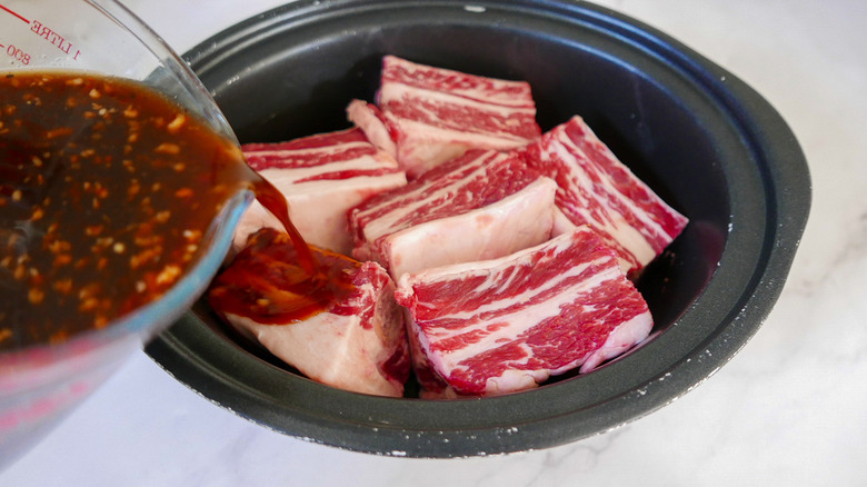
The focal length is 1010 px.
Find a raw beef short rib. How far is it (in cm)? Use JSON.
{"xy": [522, 316], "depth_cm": 40.6}
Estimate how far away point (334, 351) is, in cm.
39.7
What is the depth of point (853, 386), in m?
0.42
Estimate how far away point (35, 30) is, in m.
0.41
